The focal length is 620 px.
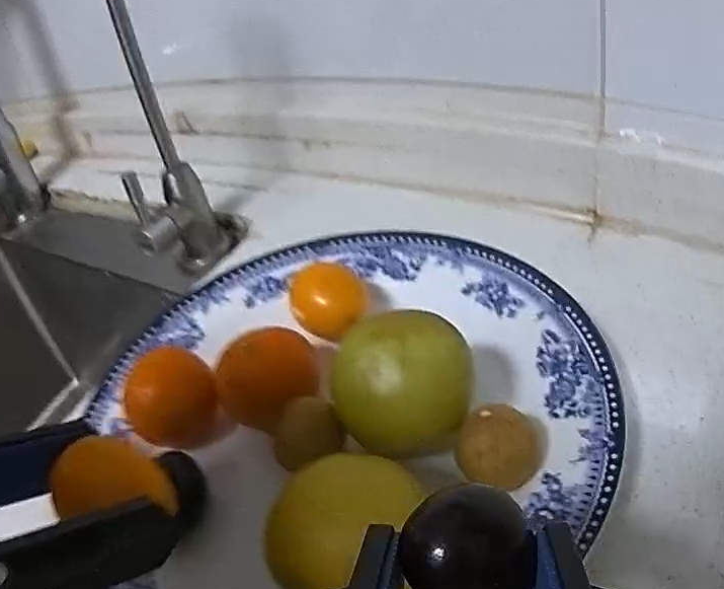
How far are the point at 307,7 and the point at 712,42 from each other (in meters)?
0.223

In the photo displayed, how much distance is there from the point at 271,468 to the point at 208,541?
0.036 meters

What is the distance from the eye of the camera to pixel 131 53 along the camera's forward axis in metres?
0.302

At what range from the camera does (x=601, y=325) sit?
248 mm

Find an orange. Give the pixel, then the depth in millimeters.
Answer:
(107,475), 141 millimeters

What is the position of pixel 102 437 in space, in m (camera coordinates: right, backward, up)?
(-0.069, -0.152, -0.035)

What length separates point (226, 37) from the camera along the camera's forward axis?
0.392m

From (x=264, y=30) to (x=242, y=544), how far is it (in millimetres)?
306

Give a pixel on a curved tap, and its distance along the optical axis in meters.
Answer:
(123, 32), 0.294 meters

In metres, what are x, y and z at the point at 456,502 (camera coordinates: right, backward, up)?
(0.017, -0.110, -0.038)

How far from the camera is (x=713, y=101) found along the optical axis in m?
0.243

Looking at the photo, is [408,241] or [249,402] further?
[408,241]

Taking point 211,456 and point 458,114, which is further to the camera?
point 458,114

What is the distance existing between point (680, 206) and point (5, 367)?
1.968ft

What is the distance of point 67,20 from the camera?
0.477 metres

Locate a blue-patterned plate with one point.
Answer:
(579, 377)

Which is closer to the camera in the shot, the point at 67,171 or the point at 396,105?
the point at 396,105

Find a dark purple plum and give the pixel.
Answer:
(468, 549)

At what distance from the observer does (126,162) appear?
51.5cm

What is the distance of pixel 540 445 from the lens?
199 mm

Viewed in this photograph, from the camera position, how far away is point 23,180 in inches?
20.05
